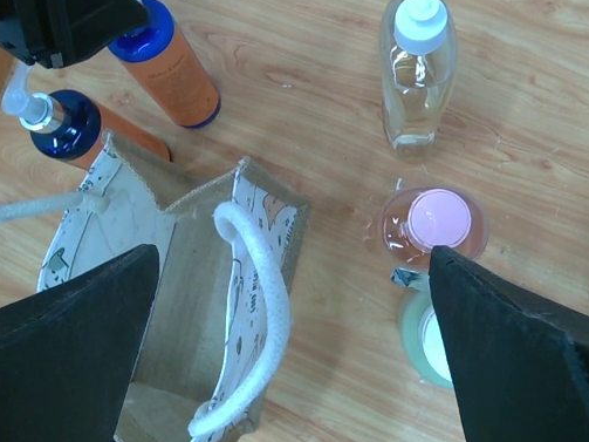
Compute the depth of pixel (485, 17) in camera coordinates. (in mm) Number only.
429
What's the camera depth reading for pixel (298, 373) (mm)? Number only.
425
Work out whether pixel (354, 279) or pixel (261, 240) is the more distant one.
pixel (354, 279)
